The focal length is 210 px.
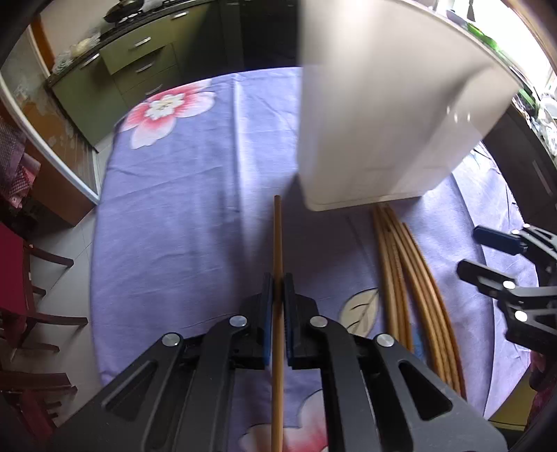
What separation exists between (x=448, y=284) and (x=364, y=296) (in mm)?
94

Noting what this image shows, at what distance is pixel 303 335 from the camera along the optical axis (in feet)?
0.247

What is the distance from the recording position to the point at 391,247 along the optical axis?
0.159 meters

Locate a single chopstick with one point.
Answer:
(277,236)

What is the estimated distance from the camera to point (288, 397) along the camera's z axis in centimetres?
11.8

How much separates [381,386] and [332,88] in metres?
0.109

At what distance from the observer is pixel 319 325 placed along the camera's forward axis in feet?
0.246

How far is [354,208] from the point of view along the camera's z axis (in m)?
0.174

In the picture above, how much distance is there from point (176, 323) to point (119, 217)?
12.1cm

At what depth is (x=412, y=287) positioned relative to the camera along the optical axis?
0.146 m

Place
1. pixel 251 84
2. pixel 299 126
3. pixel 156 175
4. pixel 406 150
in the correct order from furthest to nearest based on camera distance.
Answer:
pixel 251 84, pixel 156 175, pixel 299 126, pixel 406 150

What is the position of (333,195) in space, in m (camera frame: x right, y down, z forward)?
(0.040, -0.023, 0.147)

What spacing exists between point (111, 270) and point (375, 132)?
0.227 m

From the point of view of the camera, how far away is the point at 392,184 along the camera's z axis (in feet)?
0.473

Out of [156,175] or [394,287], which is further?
[156,175]

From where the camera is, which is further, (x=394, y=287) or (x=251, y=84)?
(x=251, y=84)

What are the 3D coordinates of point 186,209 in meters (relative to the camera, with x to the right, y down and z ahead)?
(-0.078, -0.016, 0.175)

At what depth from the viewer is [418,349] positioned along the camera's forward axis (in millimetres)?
126
